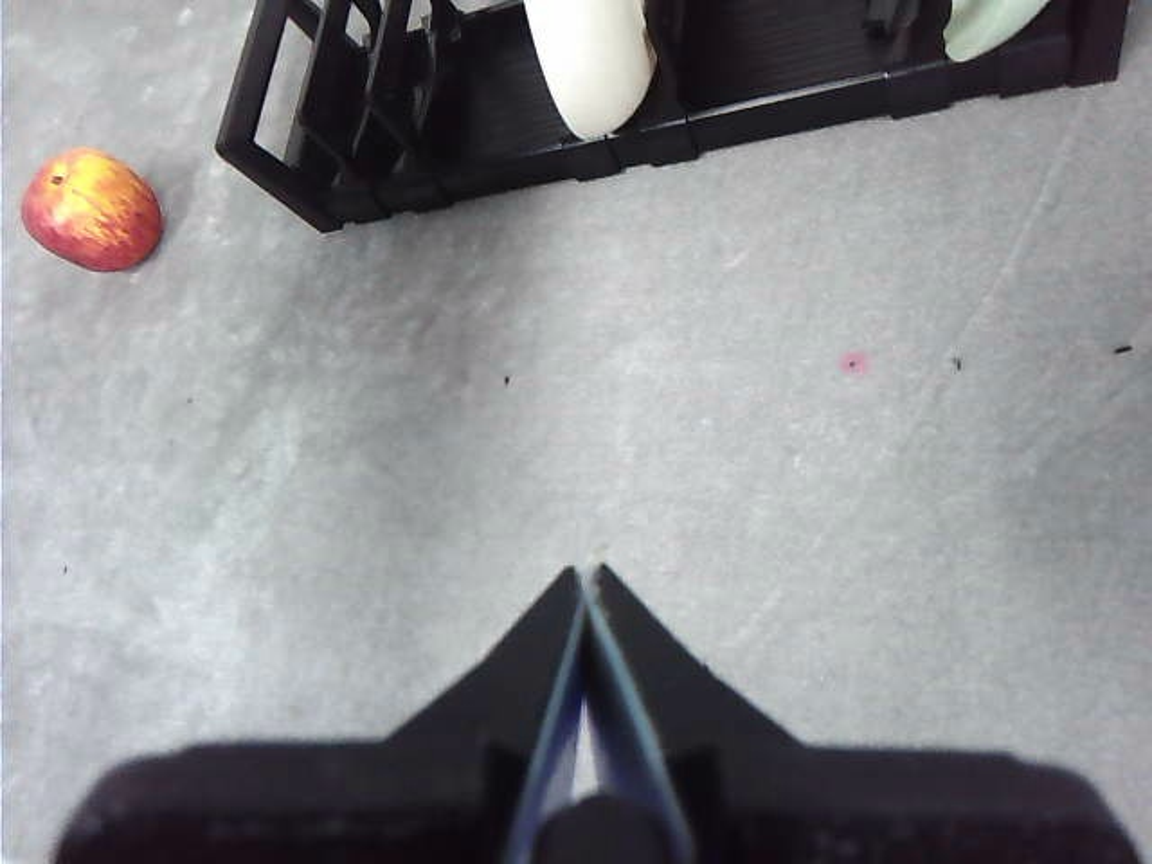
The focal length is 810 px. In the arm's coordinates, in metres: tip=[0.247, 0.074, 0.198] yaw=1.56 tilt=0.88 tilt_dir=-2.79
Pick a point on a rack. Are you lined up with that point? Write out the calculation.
Rack: pixel (652, 143)
Going straight down, the gripper lands at: (793, 710)
Error right in the image ≈ -0.036 m
Error up in the image ≈ 0.251 m
Image right, in the arm's axes = (cos(yaw), sin(yaw)) = (cos(1.56), sin(1.56)) = (0.011, 1.000)
Image up, in the arm's axes = (-sin(yaw), cos(yaw)) = (-1.000, 0.011)
Move = error right × image right + error up × image up = -0.036 × (0.011, 1.000) + 0.251 × (-1.000, 0.011) = (-0.251, -0.033) m
Target = tip + move = (0.247, 0.074) + (-0.251, -0.033) = (-0.004, 0.041) m
Distance to move = √((-0.251)² + (-0.033)²) = 0.253 m
Lined up (within 0.02 m)? 0.253 ≥ 0.02, so no
